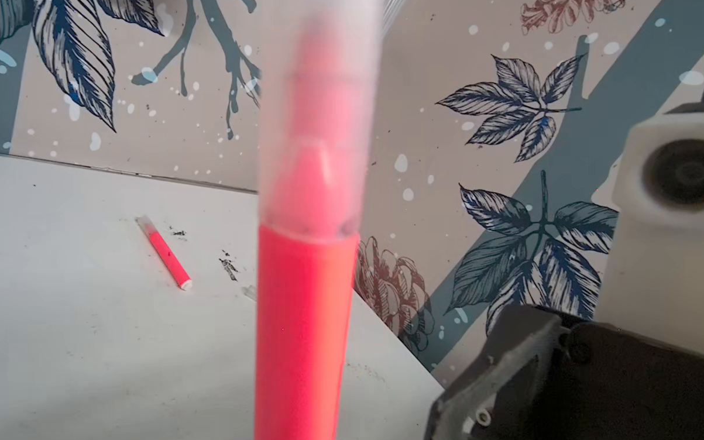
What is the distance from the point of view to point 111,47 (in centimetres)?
53.4

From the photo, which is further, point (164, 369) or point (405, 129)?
point (405, 129)

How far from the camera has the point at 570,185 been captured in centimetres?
68.2

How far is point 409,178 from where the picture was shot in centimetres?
81.7

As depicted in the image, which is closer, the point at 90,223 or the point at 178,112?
the point at 90,223

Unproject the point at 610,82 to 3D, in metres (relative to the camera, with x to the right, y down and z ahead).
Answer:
(0.371, -0.188, 0.662)

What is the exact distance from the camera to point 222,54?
0.675 m

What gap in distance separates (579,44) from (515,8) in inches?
4.71

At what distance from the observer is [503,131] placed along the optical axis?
734 millimetres

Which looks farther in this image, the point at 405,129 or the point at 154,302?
the point at 405,129

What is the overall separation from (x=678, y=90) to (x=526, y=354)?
636mm

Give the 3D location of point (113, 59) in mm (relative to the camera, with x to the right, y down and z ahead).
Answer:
(-354, -223, 543)

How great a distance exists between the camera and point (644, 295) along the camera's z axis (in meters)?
0.164

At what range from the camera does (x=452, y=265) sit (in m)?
0.769

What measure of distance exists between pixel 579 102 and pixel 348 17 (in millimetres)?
734

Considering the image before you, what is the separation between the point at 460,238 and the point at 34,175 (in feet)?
2.251

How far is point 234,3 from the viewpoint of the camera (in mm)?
639

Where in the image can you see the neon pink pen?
(302, 350)
